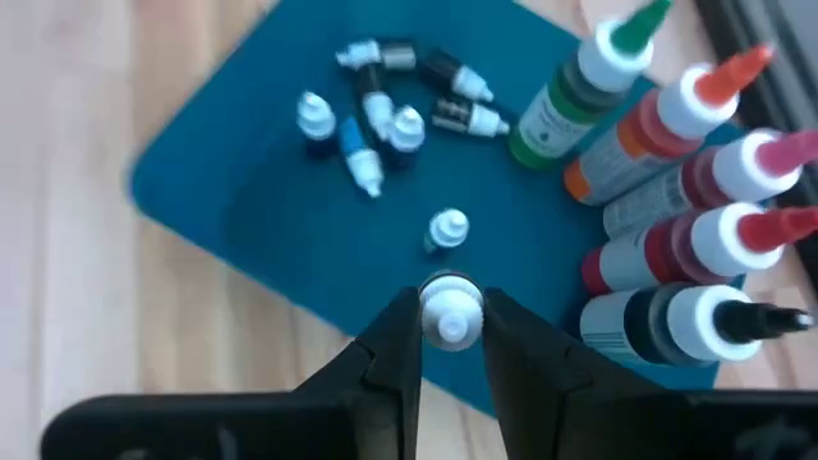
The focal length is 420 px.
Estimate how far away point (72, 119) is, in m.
0.234
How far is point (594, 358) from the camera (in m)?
0.068
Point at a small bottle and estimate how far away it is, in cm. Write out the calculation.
Pixel: (462, 115)
Opposite edges: (434, 109), (509, 127)
Size in pixels = √((509 − 434)² + (127 − 109)²) = 77 px
True size ≈ 4.7 cm
Distance from the camera = focal length × true size / size in pixels = 420 × 4.7 / 77 = 25.6 cm
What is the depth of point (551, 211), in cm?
25.6
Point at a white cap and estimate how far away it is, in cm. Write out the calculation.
Pixel: (699, 340)
Opposite edges: (711, 287), (716, 359)
Size in pixels = √((716 − 711)² + (359 − 287)²) = 72 px
True size ≈ 2.6 cm
Distance from the camera = focal length × true size / size in pixels = 420 × 2.6 / 72 = 15.2 cm
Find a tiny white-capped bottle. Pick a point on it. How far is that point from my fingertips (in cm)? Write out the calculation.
Where the fingertips would meet: pixel (450, 304), depth ≈ 10.9 cm
Tiny white-capped bottle: pixel (450, 293), depth ≈ 10.1 cm
Forward = object depth − fingertip depth = 10.1 − 10.9 = -0.8 cm
Right of the fingertips ≈ -0.1 cm
Down from the fingertips ≈ -0.4 cm
Straight-line distance = √(forward² + right² + down²) = √((-0.8)² + (-0.1)² + (-0.4)²) = 0.9 cm
